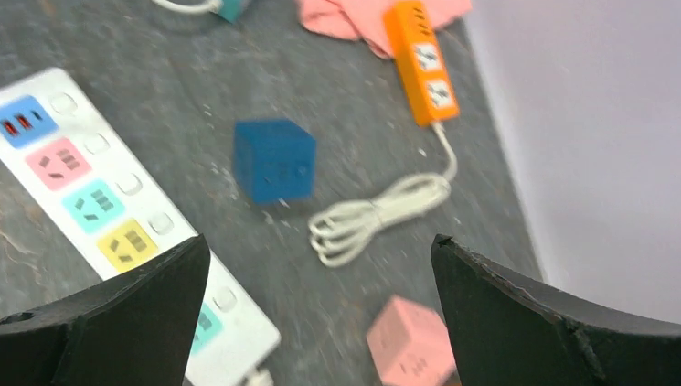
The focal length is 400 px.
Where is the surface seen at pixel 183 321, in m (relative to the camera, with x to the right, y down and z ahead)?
(-0.048, 0.039, 0.118)

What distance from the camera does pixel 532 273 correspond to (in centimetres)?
54.7

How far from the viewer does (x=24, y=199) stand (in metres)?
0.307

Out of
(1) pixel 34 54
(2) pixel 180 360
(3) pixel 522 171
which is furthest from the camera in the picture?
(3) pixel 522 171

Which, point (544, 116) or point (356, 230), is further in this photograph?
point (544, 116)

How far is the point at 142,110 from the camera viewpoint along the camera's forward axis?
0.368 meters

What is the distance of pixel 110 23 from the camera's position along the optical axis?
1.227 ft

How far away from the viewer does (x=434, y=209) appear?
497 millimetres

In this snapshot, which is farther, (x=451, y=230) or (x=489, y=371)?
(x=451, y=230)

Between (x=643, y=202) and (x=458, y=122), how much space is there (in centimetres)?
23.5

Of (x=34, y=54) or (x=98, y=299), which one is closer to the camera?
(x=98, y=299)

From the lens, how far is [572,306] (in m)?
0.084

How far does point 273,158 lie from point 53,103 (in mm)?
181

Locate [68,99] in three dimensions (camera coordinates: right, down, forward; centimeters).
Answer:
(-22.3, -7.7, 31.3)

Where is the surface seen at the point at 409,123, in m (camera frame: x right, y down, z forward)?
(0.088, -0.089, 0.515)

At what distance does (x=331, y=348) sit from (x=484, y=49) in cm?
49.0

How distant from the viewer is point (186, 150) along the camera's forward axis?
0.377 metres

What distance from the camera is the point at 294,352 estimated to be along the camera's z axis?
14.77 inches

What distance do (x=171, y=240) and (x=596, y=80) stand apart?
0.518 meters

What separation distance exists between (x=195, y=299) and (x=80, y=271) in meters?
0.247

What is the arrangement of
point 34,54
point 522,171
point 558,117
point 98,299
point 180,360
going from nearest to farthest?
1. point 98,299
2. point 180,360
3. point 34,54
4. point 558,117
5. point 522,171

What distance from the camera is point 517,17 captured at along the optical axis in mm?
569

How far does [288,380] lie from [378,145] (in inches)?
10.94
